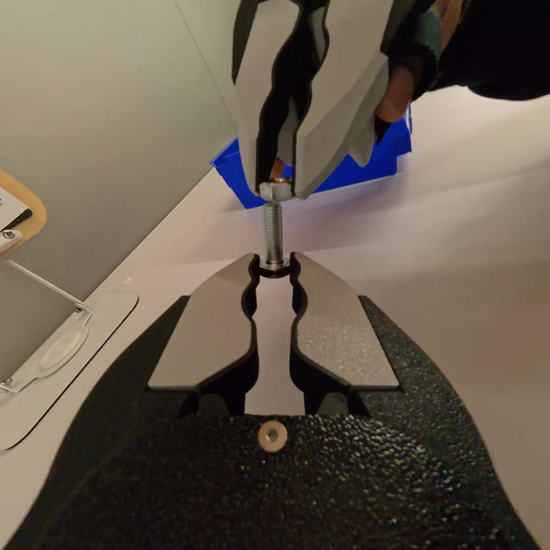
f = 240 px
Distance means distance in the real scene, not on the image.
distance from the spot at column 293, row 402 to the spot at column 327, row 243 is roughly 178 mm
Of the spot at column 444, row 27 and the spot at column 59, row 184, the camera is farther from the spot at column 59, row 184.
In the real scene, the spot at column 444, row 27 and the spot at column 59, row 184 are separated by 610 mm, point to point.
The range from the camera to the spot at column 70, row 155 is 477 mm.
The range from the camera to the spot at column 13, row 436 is 272 mm.
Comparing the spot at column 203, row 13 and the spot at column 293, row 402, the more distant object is the spot at column 203, row 13.
